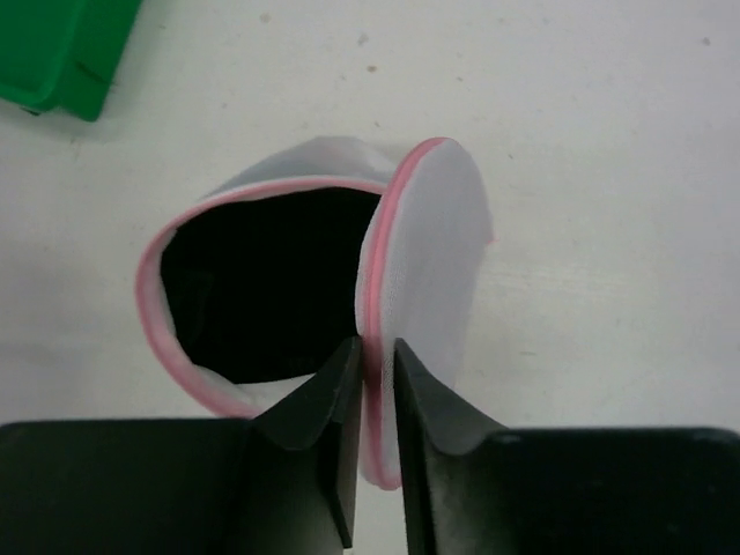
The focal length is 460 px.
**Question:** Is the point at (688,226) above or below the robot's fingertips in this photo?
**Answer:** Above

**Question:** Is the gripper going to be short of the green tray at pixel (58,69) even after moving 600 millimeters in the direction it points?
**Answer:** No

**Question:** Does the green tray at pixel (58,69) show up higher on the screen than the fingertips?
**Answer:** Yes

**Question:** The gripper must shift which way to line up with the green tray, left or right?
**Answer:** left

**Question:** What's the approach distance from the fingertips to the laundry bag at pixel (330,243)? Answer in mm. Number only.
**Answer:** 126

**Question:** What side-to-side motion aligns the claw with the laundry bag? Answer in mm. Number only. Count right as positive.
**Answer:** -30

